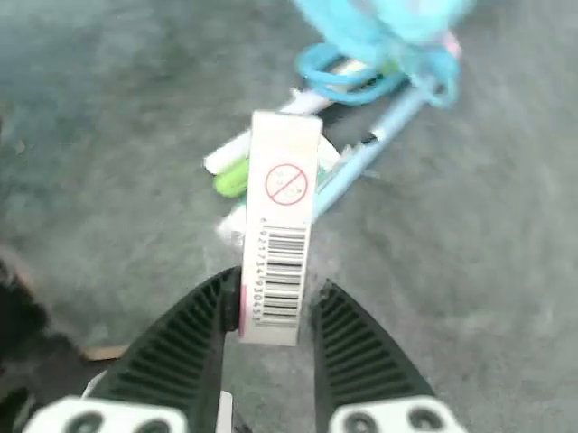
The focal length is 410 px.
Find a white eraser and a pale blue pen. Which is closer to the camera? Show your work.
White eraser: pixel (282, 226), depth ~ 10.5 cm
Pale blue pen: pixel (379, 145), depth ~ 23.9 cm
Comparison: 10.5 < 23.9
Closer to the camera: white eraser
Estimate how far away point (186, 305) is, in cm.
10.7
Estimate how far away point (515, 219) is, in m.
0.26
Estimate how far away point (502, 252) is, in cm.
26.4
